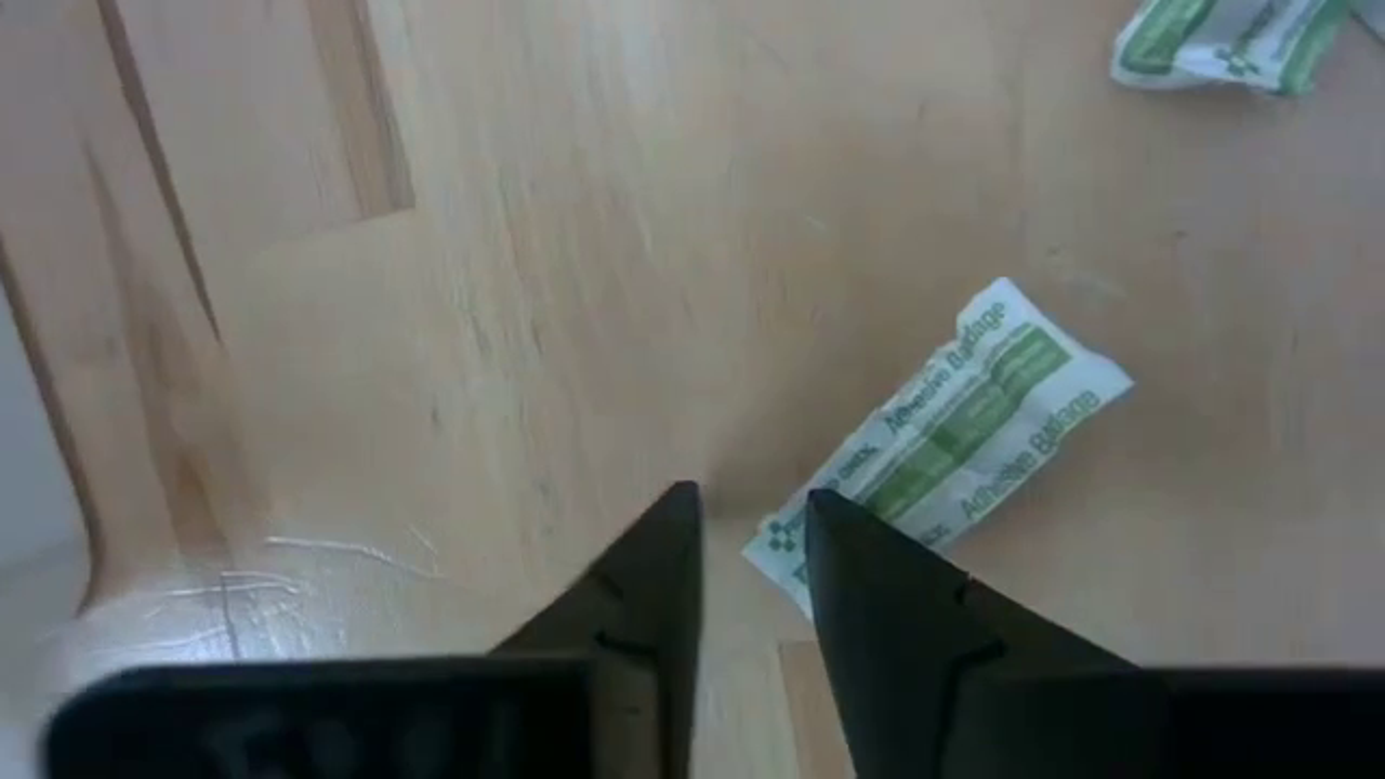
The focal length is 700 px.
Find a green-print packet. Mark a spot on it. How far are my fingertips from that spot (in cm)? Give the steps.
Where the fingertips would meet: at (763, 518), depth ≈ 11.0 cm
Green-print packet: at (968, 429), depth ≈ 10.0 cm
Forward = object depth - fingertip depth = 10.0 - 11.0 = -1.0 cm
Right of the fingertips ≈ 2.8 cm
Down from the fingertips ≈ -1.4 cm
Distance = √(forward² + right² + down²) = √((-1.0)² + 2.8² + (-1.4)²) = 3.3 cm
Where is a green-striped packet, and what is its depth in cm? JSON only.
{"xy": [1195, 42], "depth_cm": 8.3}
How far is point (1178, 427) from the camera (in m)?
0.096
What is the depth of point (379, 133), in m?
0.108
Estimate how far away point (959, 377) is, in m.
0.099
